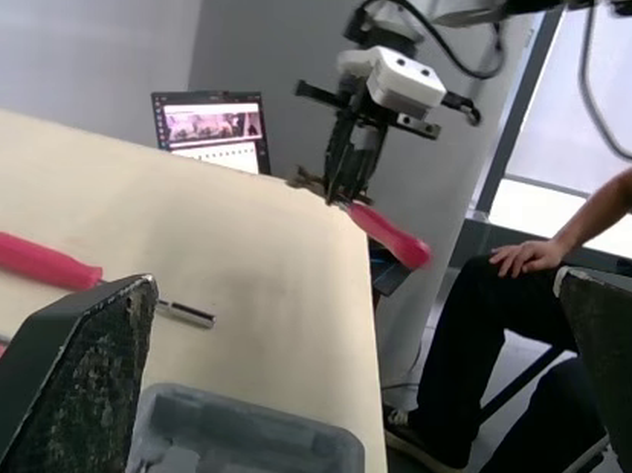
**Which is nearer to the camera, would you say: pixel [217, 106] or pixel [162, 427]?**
pixel [162, 427]

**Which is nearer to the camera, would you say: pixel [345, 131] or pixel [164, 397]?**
pixel [164, 397]

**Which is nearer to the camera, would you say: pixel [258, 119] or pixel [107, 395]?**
pixel [107, 395]

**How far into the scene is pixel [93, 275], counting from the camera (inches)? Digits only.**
15.9

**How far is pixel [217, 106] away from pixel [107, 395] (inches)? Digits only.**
40.7

